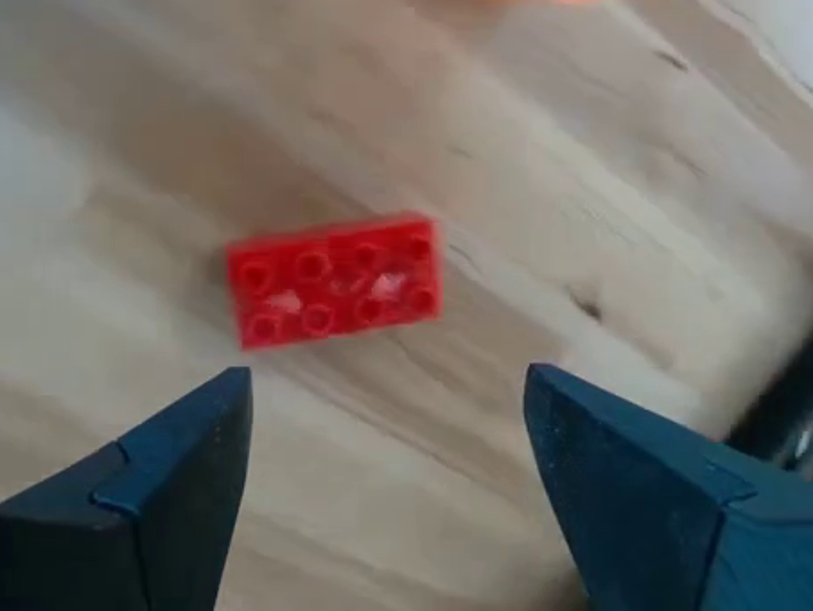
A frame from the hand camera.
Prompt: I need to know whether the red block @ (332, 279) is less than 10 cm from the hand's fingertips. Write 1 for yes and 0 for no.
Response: 1

